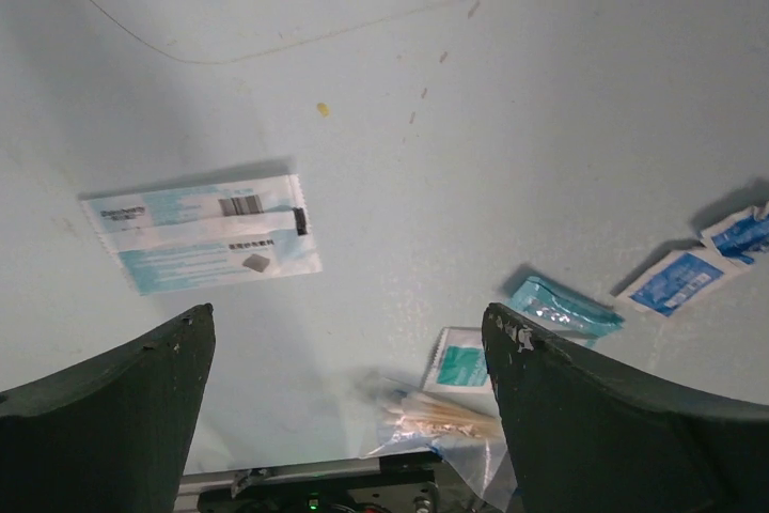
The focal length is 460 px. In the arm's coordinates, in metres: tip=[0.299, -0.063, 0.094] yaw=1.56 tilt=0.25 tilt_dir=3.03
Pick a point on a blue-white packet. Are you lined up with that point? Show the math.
Blue-white packet: at (758, 229)
Going straight down, the gripper lands at: (343, 195)
Offset right in the image ≈ 0.209 m
Offset up in the image ≈ -0.022 m
Image right, in the arm's axes = (cos(yaw), sin(yaw)) = (cos(1.56), sin(1.56)) = (0.011, 1.000)
Image up, in the arm's axes = (-sin(yaw), cos(yaw)) = (-1.000, 0.011)
Move = offset right × image right + offset up × image up = 0.209 × (0.011, 1.000) + (-0.022) × (-1.000, 0.011) = (0.024, 0.209) m
Target = tip + move = (0.299, -0.063) + (0.024, 0.209) = (0.323, 0.146) m
Length of the move = √(0.024² + 0.209²) = 0.210 m
Lined up (within 0.02 m)? 0.210 ≥ 0.02, so no
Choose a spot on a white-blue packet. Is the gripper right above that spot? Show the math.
White-blue packet: at (692, 271)
Going straight down, the gripper lands at: (343, 195)
Offset right in the image ≈ 0.191 m
Offset up in the image ≈ -0.052 m
Image right, in the arm's axes = (cos(yaw), sin(yaw)) = (cos(1.56), sin(1.56)) = (0.011, 1.000)
Image up, in the arm's axes = (-sin(yaw), cos(yaw)) = (-1.000, 0.011)
Move = offset right × image right + offset up × image up = 0.191 × (0.011, 1.000) + (-0.052) × (-1.000, 0.011) = (0.054, 0.190) m
Target = tip + move = (0.299, -0.063) + (0.054, 0.190) = (0.353, 0.127) m
Length of the move = √(0.054² + 0.190²) = 0.198 m
Lined up (within 0.02 m)? 0.198 ≥ 0.02, so no
